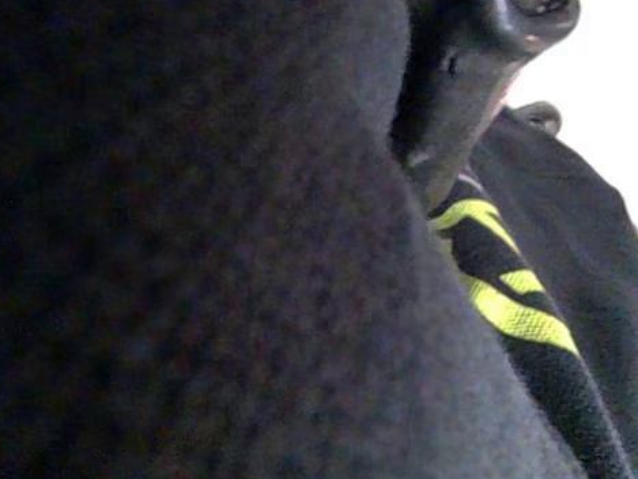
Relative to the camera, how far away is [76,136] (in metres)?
0.05

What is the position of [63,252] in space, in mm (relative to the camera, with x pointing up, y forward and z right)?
(-1, 49, -24)

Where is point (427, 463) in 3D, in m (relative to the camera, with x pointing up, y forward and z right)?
(-0.025, 0.061, 0.012)

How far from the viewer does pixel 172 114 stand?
55 millimetres

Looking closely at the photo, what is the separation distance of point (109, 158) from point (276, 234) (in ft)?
0.06

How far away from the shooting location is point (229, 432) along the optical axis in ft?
0.17

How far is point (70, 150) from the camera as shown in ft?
0.17

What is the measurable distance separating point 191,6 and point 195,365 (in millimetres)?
37

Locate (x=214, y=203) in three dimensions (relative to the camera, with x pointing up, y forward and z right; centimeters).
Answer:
(0.4, 5.5, -1.1)

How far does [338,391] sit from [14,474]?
32mm

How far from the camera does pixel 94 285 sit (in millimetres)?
49

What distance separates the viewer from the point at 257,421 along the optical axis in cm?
5.3

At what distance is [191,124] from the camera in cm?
5.6

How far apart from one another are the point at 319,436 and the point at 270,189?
2.6 centimetres

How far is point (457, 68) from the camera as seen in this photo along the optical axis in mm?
67

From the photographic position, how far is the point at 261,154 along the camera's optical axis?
0.06 m

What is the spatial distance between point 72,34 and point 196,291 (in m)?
0.03
